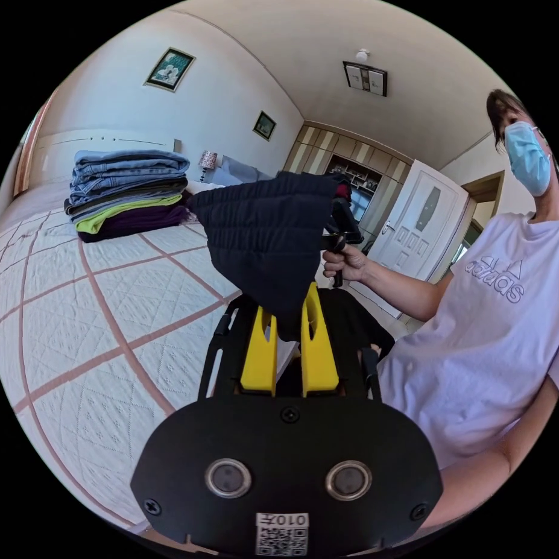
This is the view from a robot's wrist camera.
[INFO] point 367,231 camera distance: 13.6 ft
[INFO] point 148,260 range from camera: 1.2 ft
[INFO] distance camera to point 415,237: 6.6 ft
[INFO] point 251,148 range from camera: 9.9 ft
